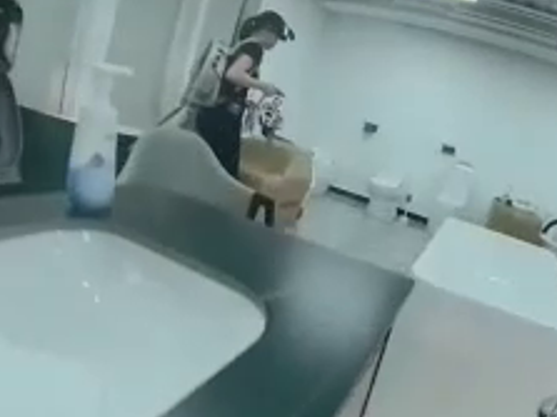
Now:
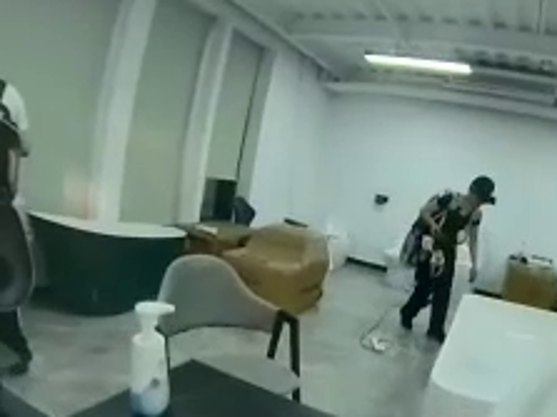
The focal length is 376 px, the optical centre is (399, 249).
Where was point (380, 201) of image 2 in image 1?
[369, 129]
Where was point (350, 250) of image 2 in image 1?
[334, 179]
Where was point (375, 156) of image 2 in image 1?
[369, 83]
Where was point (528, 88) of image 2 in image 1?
[533, 26]
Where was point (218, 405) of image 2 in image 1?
[170, 211]
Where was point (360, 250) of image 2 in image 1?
[344, 180]
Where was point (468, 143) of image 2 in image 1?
[465, 79]
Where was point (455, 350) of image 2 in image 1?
[437, 252]
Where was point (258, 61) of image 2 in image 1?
out of view
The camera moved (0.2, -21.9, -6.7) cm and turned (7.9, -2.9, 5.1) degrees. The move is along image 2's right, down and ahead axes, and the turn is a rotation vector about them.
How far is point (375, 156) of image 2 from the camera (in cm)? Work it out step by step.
Same point in image 1: (369, 83)
Lens distortion: too large to triangulate
Depth by eye ~ 472.0 cm
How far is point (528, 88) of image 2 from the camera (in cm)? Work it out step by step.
Same point in image 1: (533, 26)
Lens distortion: too large to triangulate
Depth by eye ~ 411.3 cm
